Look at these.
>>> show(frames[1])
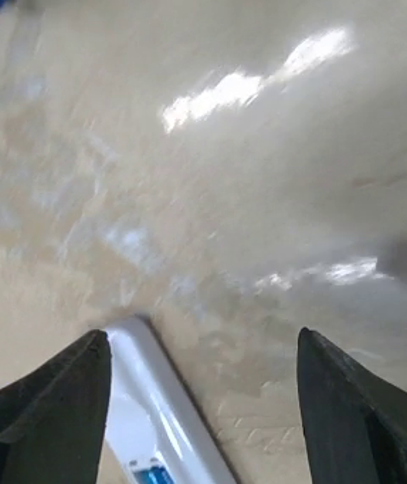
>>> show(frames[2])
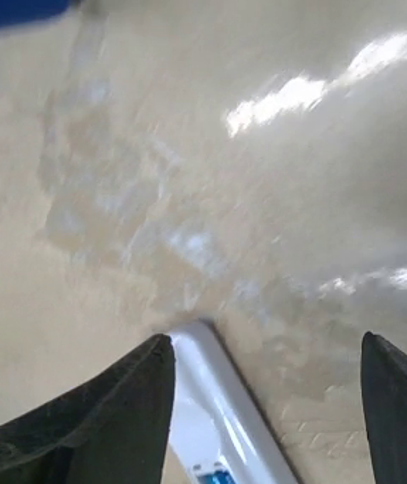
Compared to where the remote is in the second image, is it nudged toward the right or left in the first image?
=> left
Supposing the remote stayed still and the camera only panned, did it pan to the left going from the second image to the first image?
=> no
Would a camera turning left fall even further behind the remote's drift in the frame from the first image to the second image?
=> yes
